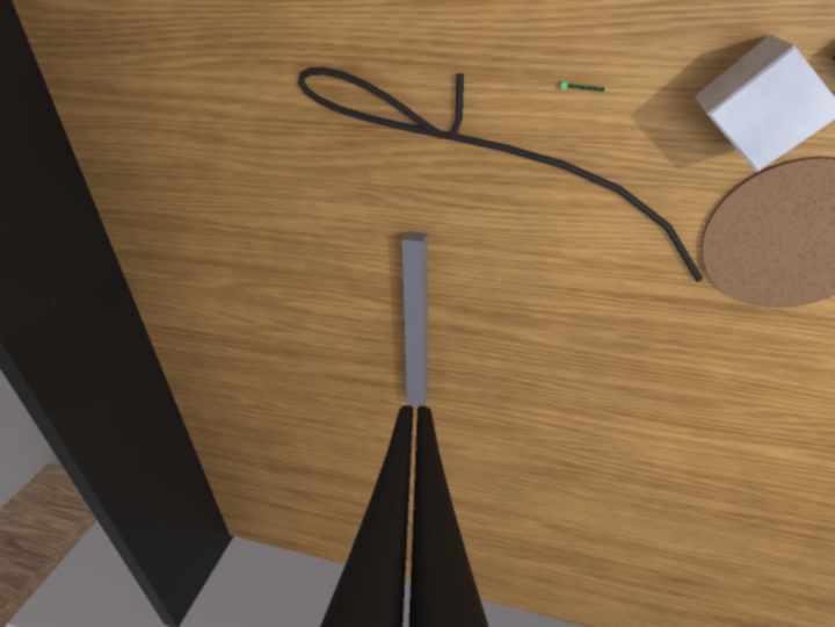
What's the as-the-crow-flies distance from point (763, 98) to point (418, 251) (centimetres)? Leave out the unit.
21.3
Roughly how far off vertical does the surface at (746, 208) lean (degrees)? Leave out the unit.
90
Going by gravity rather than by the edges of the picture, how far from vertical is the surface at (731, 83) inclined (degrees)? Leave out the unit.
0
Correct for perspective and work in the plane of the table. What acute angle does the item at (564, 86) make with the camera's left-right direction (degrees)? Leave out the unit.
3
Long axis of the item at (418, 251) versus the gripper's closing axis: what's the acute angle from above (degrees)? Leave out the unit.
87
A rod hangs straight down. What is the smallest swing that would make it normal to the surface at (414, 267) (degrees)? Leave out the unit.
0
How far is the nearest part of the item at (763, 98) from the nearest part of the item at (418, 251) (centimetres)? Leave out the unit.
18.1
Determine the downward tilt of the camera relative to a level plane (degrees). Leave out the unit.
52
